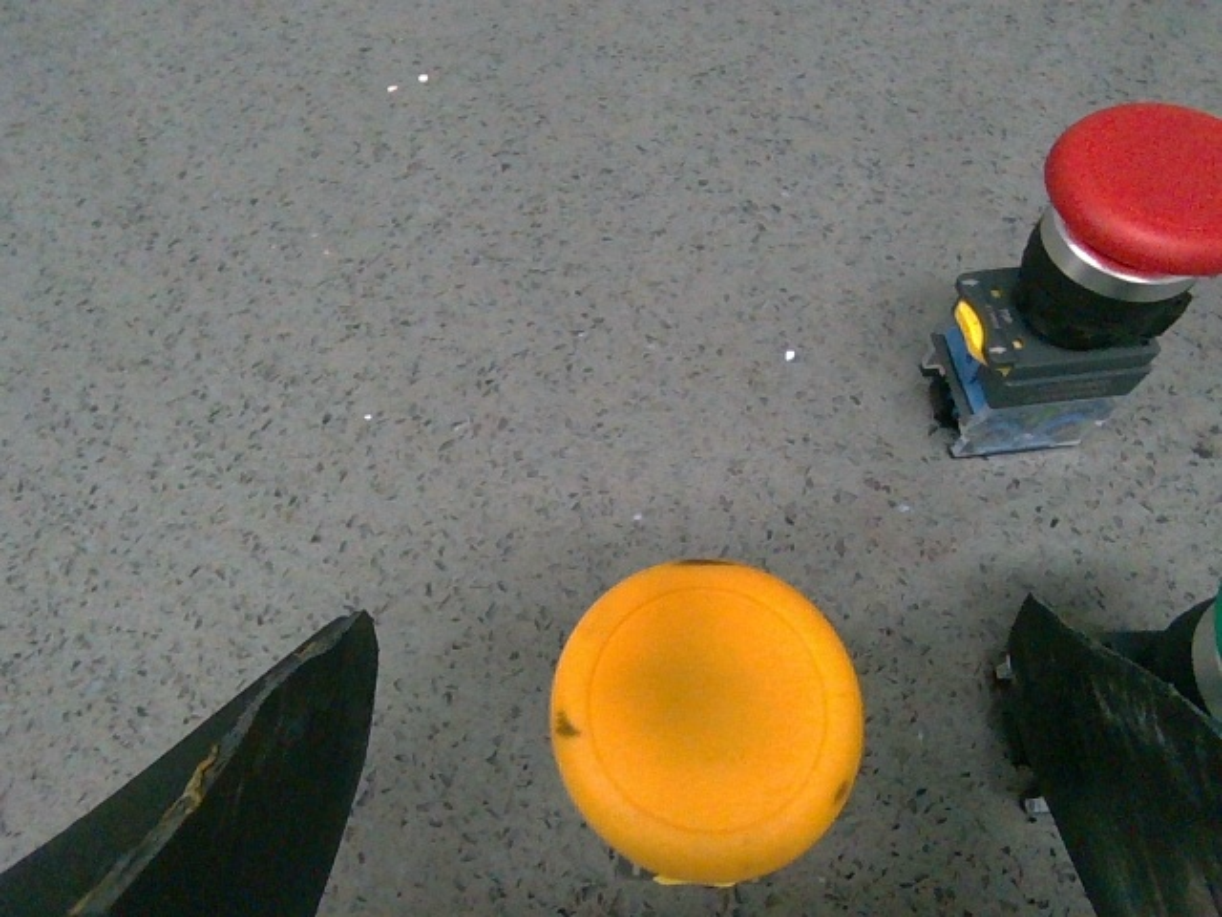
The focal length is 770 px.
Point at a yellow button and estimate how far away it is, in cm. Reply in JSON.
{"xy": [705, 721], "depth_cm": 8.8}
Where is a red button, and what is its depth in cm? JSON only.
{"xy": [1142, 188], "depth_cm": 12.9}
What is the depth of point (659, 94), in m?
0.26
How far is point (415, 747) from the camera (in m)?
0.16
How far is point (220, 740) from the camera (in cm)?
7.4
